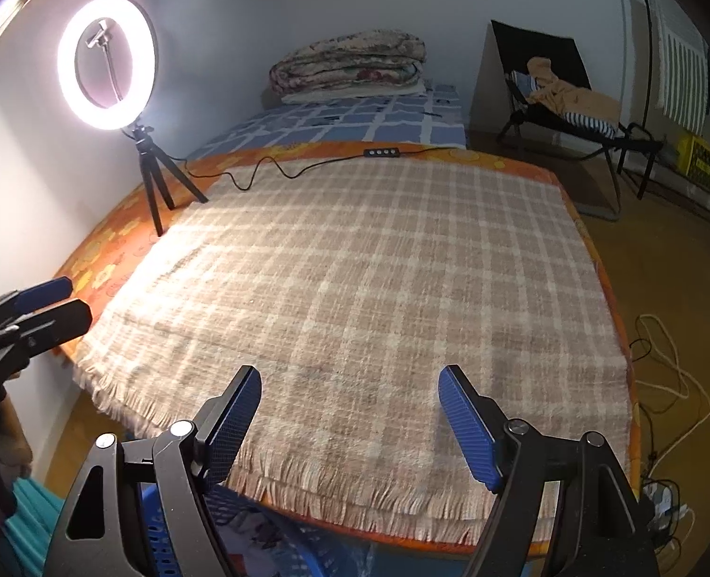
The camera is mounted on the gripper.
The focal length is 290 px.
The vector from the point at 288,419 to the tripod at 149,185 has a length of 462 mm.
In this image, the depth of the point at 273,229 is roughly 378 mm.
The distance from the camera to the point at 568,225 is 336 mm.
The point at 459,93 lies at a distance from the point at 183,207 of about 1631 mm.
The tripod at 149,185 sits 396 mm from the camera.
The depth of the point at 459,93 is 1354 mm.
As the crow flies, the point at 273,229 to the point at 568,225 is 428 mm.
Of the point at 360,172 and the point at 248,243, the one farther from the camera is the point at 360,172.
